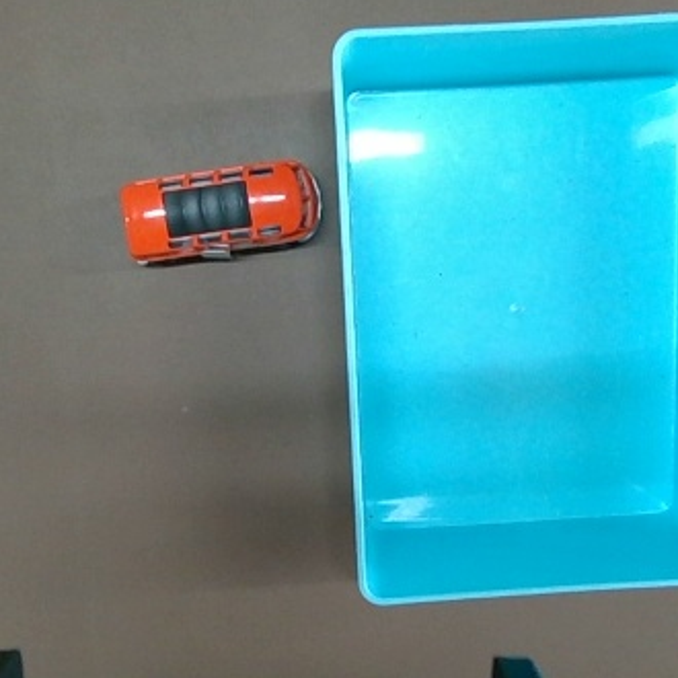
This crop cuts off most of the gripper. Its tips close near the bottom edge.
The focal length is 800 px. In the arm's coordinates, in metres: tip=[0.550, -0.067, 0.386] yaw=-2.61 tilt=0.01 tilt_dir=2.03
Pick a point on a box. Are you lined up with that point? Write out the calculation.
Box: pixel (559, 25)
Where the gripper would land: (296, 402)
Gap right in the image ≈ 0.139 m
Gap up in the image ≈ 0.208 m
Image right, in the arm's axes = (cos(yaw), sin(yaw)) = (cos(-2.61), sin(-2.61)) = (-0.862, -0.507)
Image up, in the arm's axes = (-sin(yaw), cos(yaw)) = (0.507, -0.862)
Move = gap right × image right + gap up × image up = 0.139 × (-0.862, -0.507) + 0.208 × (0.507, -0.862) = (-0.014, -0.250) m
New position = tip + move = (0.550, -0.067) + (-0.014, -0.250) = (0.536, -0.317) m
Length of the move = √((-0.014)² + (-0.250)²) = 0.250 m
Lined up (within 0.02 m)? 0.250 ≥ 0.02, so no
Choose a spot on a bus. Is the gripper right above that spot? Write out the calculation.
Bus: pixel (224, 212)
Where the gripper would land: (296, 402)
Gap right in the image ≈ -0.039 m
Gap up in the image ≈ 0.123 m
Image right, in the arm's axes = (cos(yaw), sin(yaw)) = (cos(-2.61), sin(-2.61)) = (-0.862, -0.507)
Image up, in the arm's axes = (-sin(yaw), cos(yaw)) = (0.507, -0.862)
Move = gap right × image right + gap up × image up = -0.039 × (-0.862, -0.507) + 0.123 × (0.507, -0.862) = (0.096, -0.086) m
New position = tip + move = (0.550, -0.067) + (0.096, -0.086) = (0.646, -0.153) m
Length of the move = √(0.096² + (-0.086)²) = 0.129 m
Lined up (within 0.02 m)? 0.129 ≥ 0.02, so no
